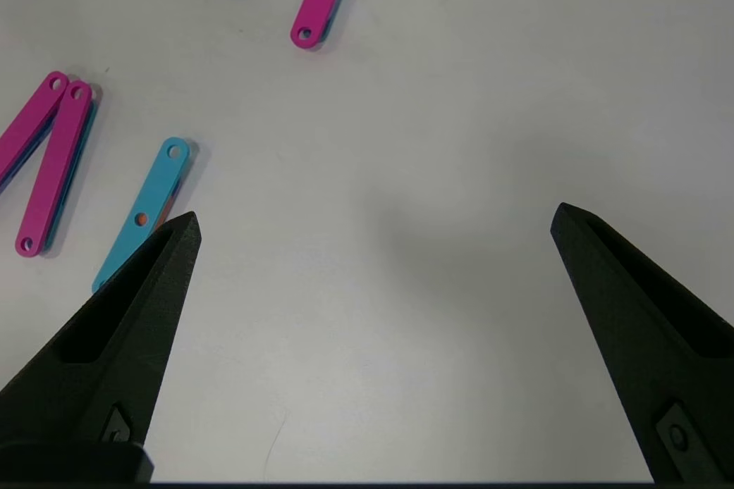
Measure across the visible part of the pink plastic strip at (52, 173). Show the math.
Physical size ≈ 13.0 cm
Edges: (25, 257), (82, 82)
Size in pixels = sqrt((82 - 25)^2 + (257 - 82)^2) = 184 px
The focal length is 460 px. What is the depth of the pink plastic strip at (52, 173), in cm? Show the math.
Distance from the camera = focal length * physical size / size in pixels = 460 * 13.0 / 184 = 32.5 cm
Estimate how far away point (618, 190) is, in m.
0.268
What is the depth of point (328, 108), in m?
0.303
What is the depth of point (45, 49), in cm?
34.7
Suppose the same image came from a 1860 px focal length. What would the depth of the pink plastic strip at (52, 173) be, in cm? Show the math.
Distance from the camera = focal length * physical size / size in pixels = 1860 * 13.0 / 184 = 131.4 cm
